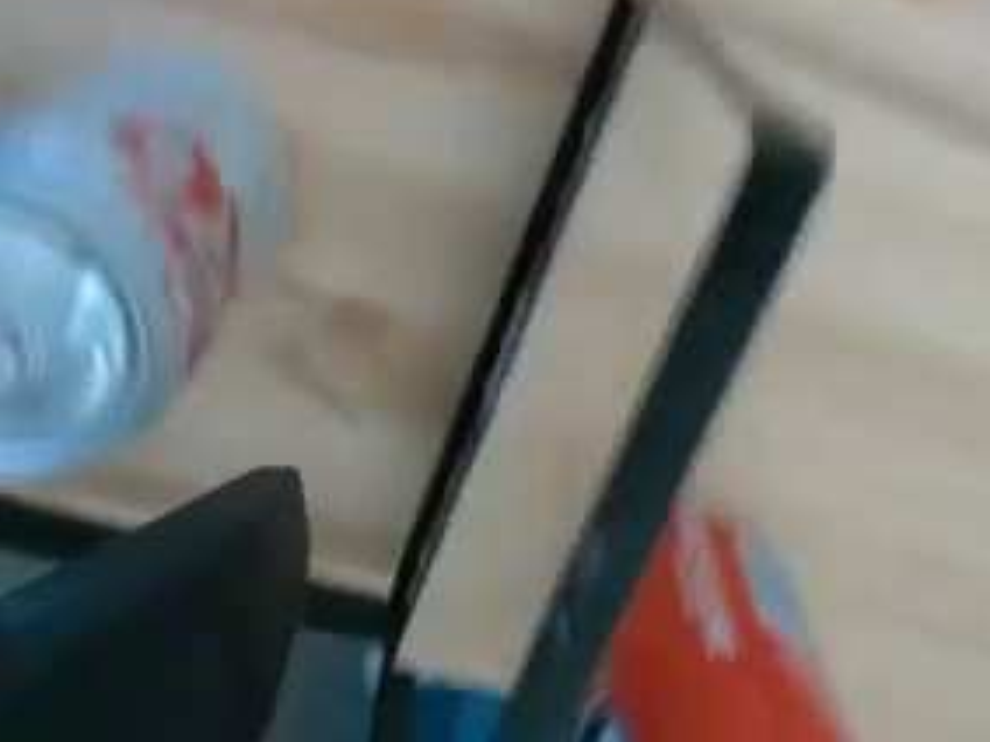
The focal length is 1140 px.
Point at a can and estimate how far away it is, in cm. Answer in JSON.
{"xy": [57, 243], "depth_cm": 19.3}
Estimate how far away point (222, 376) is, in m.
0.338
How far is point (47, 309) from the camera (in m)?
0.196
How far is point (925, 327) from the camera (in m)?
0.302
